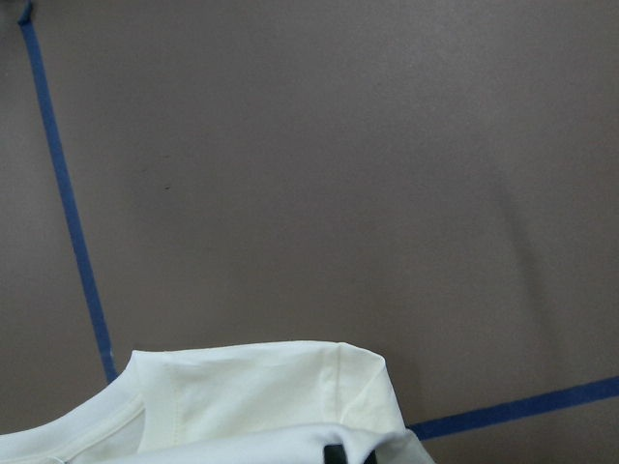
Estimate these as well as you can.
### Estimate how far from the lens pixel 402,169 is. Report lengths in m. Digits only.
0.265

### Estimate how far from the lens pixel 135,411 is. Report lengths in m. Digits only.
0.286

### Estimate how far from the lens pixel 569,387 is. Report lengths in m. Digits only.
0.239

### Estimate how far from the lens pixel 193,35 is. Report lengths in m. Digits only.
0.300

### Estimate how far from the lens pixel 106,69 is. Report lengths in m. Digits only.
0.312

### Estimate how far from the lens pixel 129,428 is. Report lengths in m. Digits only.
0.286

